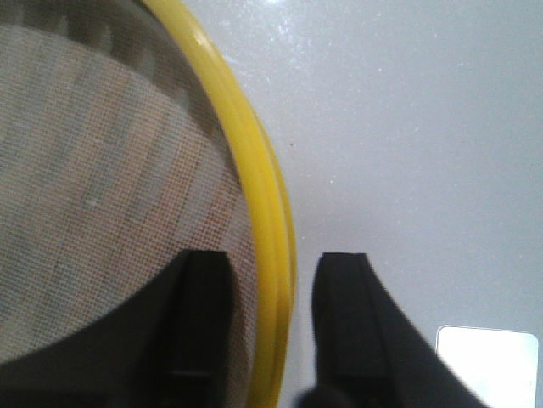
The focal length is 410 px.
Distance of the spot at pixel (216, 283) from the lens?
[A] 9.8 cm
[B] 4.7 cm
A
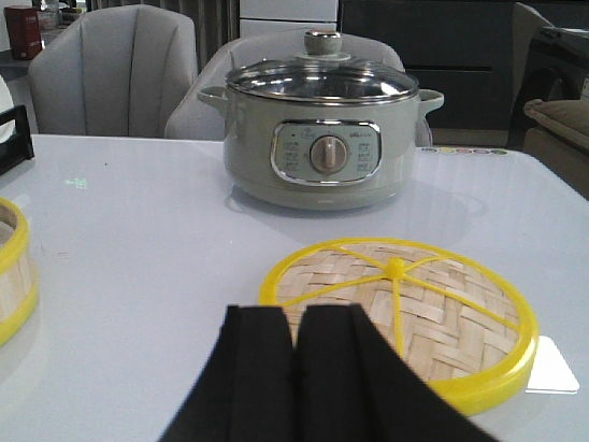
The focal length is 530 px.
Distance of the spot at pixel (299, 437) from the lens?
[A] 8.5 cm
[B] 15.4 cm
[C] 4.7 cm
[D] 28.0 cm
A
